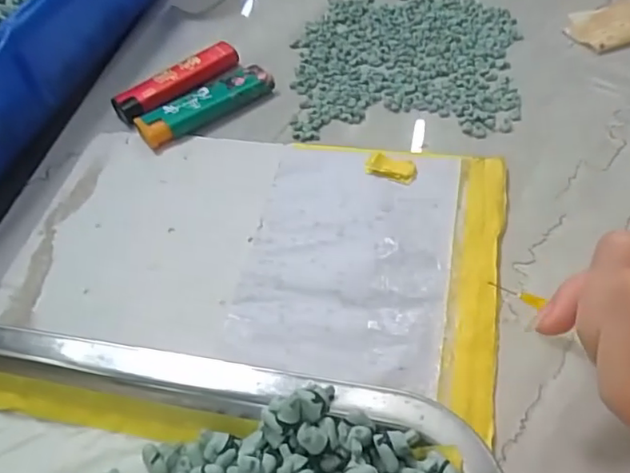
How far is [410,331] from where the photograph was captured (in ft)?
0.773

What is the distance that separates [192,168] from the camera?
1.010 feet

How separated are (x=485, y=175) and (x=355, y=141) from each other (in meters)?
0.070

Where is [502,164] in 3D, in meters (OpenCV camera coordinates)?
(0.090, -0.034, 0.285)

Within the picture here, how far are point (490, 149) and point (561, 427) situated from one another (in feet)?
0.475

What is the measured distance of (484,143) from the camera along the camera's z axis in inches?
11.96

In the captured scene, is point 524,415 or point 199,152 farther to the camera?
point 199,152

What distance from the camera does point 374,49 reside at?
360 millimetres

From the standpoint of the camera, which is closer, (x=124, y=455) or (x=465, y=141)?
(x=124, y=455)

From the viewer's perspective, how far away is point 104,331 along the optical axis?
0.813 feet

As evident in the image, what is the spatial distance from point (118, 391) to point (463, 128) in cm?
21.0

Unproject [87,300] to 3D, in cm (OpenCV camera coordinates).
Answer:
(-10.1, 2.8, 26.2)

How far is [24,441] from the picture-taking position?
0.224 meters

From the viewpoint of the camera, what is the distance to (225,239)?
0.905 ft

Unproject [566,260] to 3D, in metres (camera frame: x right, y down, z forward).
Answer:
(0.109, 0.011, 0.256)

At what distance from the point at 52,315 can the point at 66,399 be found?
0.047 metres

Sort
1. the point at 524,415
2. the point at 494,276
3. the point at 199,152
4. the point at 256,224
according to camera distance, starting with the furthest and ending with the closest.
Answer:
the point at 199,152 > the point at 256,224 > the point at 494,276 > the point at 524,415

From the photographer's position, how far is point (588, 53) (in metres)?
0.343

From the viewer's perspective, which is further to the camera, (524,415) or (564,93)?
(564,93)

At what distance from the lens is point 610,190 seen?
27.9 cm

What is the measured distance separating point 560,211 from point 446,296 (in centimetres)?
7.4

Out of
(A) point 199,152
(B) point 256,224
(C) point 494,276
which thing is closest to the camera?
(C) point 494,276

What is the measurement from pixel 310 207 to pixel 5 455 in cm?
15.9
